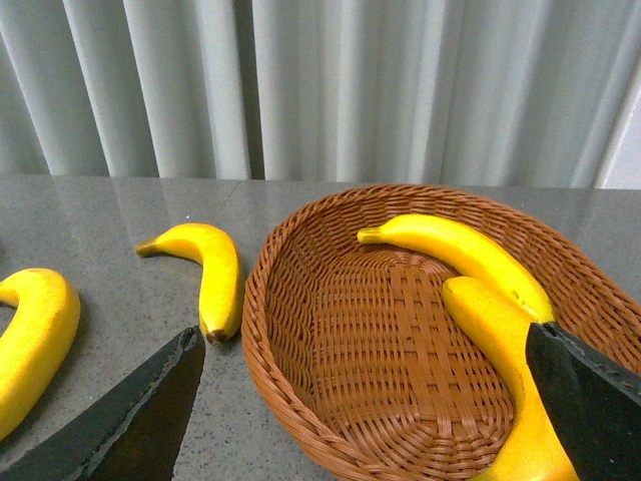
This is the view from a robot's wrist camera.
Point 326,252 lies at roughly 39 centimetres from the camera.
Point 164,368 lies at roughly 8 centimetres from the camera.
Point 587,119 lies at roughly 58 centimetres from the camera.
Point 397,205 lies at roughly 42 centimetres from the camera.
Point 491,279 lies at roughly 33 centimetres from the camera.
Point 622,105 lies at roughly 56 centimetres from the camera.
